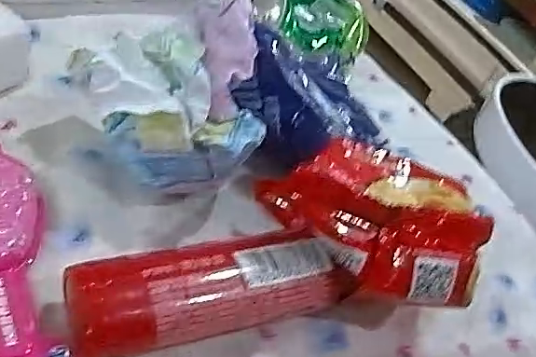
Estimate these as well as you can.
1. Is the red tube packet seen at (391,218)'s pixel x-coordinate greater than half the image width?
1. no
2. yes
2
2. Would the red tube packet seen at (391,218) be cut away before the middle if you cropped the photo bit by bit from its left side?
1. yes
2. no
2
